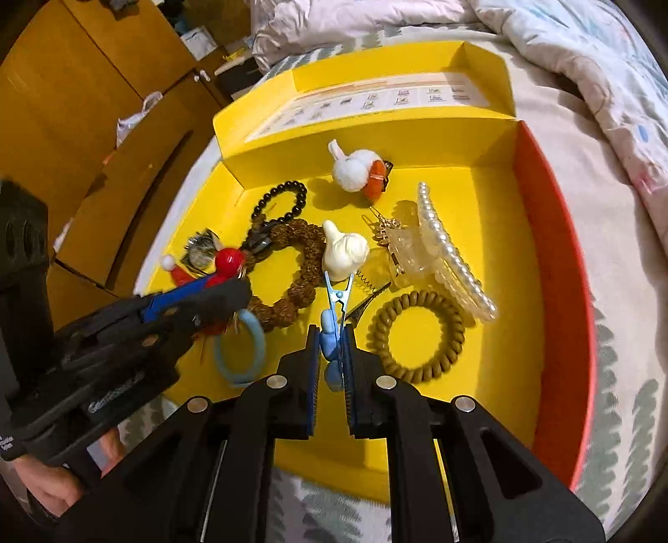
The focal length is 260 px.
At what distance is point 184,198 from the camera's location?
375 mm

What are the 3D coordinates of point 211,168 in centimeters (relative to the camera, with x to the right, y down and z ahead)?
(-19.1, -16.1, 36.3)

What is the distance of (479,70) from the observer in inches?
8.26

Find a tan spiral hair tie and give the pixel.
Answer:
(415, 336)

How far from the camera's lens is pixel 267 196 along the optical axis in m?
0.27

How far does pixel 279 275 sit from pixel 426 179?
151mm

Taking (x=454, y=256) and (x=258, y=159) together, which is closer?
(x=454, y=256)

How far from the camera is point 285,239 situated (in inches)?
8.41

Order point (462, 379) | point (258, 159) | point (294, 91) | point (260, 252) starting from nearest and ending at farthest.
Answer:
point (462, 379) → point (260, 252) → point (258, 159) → point (294, 91)

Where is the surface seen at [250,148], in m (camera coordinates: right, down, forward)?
(-0.087, -0.132, 0.255)

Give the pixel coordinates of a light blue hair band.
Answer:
[240, 348]

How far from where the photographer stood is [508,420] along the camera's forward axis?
0.322 ft

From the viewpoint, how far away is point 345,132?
21.1cm

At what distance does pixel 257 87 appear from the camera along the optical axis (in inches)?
12.02

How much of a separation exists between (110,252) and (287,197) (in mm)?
768

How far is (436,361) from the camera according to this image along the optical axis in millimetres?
129

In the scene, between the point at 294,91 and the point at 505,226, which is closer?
the point at 505,226

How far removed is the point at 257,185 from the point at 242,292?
0.674 ft

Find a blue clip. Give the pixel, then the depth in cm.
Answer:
(332, 334), 11.2 cm

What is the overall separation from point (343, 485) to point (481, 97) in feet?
1.04
